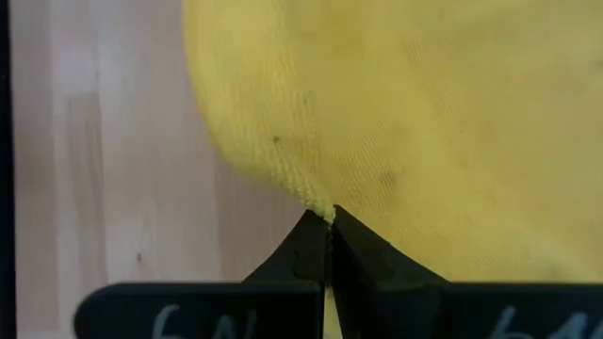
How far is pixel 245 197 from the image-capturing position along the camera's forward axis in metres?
0.200

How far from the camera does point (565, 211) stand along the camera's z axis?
0.499 feet

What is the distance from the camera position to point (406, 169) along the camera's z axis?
16.8cm

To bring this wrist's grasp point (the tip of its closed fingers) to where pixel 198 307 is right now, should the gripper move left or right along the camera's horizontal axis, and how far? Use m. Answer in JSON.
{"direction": "left", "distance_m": 0.022}

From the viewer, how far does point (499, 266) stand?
153 mm

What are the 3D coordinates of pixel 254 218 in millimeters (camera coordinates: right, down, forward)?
(-29, 32, 197)

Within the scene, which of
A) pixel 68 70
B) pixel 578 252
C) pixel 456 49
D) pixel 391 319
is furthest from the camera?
pixel 68 70

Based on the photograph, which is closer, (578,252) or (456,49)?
(578,252)

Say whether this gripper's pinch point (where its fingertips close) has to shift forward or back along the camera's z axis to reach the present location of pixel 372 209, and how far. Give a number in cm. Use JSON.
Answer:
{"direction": "forward", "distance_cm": 5.5}

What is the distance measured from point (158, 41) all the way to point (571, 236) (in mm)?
280

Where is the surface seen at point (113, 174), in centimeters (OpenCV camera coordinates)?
(-14.0, 0.4, 22.9)

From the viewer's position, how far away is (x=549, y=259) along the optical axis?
15.0cm

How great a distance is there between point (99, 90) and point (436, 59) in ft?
0.795

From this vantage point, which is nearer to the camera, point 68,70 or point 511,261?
point 511,261

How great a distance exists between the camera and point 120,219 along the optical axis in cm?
22.5

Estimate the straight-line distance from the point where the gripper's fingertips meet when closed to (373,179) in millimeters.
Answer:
66

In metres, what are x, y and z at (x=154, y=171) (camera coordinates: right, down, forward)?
(-0.104, 0.002, 0.220)

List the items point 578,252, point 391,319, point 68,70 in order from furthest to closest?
point 68,70, point 578,252, point 391,319

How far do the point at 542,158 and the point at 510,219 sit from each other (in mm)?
36

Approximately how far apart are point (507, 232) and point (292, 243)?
0.447ft

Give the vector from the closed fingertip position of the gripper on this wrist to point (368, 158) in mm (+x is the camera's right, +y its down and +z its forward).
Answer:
(27, -24, 59)

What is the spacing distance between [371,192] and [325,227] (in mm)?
86

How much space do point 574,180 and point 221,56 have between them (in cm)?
18.5

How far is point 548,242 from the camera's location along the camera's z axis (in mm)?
151

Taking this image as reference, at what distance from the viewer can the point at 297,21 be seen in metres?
0.179

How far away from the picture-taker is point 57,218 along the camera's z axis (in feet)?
0.790

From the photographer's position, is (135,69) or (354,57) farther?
(135,69)
